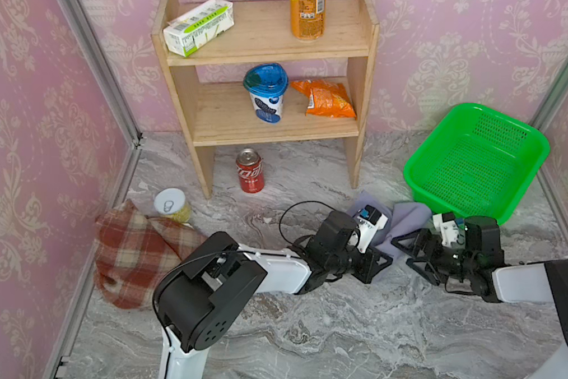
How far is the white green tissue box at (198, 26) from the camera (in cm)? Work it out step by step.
Endpoints: (164, 47), (233, 6)
Actual size ~ 15.4 cm
Size in pixels = sqrt((233 - 164)**2 + (47 - 6)**2) = 80 px
Focal length ~ 420 px
Distance from the camera = focal length * actual size / size in pixels = 420 * 15.4 / 80 = 80.8 cm
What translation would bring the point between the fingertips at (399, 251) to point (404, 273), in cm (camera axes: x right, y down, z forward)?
1.5, 5.3, 1.0
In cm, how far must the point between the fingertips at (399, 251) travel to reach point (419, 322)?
15.4
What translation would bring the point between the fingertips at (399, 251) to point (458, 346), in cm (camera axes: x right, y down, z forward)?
10.3, 17.9, -8.8
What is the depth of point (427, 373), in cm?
81.8
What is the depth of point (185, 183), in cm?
111.8
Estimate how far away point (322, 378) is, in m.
0.81
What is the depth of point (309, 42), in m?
0.79
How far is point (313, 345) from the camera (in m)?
0.85
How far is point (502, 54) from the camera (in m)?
1.05
